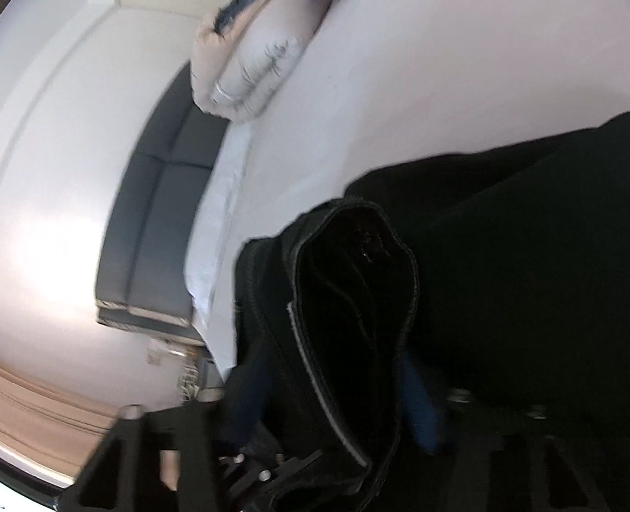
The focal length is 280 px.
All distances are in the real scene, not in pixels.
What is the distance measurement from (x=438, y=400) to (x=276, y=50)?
38.25 inches

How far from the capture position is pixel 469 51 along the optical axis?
0.472 ft

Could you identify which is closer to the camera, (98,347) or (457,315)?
(457,315)

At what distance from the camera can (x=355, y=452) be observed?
7.5 centimetres

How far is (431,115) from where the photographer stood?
0.175 metres

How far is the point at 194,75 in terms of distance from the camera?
0.918 m

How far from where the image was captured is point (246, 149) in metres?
1.205

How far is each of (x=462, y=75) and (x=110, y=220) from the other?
1.833 meters

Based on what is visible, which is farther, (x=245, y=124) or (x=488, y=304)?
(x=245, y=124)

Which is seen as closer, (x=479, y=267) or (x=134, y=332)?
(x=479, y=267)

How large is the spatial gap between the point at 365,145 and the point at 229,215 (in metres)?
0.953

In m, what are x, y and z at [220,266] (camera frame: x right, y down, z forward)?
(-0.343, 0.036, 0.986)

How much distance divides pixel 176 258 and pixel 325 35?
1.348 meters

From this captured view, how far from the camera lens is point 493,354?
0.280 ft

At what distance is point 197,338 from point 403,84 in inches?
64.23

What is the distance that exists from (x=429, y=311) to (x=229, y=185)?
1213mm

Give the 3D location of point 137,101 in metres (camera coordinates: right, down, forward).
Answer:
(-1.411, -1.225, 1.636)

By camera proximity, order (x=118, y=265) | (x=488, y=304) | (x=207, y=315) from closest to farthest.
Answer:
1. (x=488, y=304)
2. (x=207, y=315)
3. (x=118, y=265)

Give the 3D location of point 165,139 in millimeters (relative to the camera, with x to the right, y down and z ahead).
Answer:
(-974, -761, 1525)

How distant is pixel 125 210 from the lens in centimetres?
141.1

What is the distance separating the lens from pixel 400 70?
225 millimetres

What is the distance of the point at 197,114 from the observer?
1593 millimetres

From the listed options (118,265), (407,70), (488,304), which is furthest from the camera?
(118,265)
